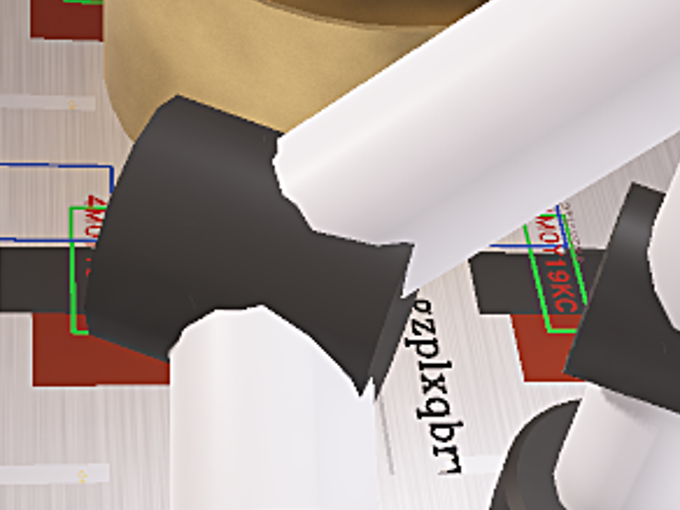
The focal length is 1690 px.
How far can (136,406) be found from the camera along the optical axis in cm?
63.1

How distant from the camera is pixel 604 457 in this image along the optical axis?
0.55 metres

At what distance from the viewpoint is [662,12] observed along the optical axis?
36.4 centimetres

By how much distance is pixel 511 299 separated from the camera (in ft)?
2.27

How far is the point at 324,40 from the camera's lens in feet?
2.03

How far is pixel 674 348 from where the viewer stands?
0.49 meters
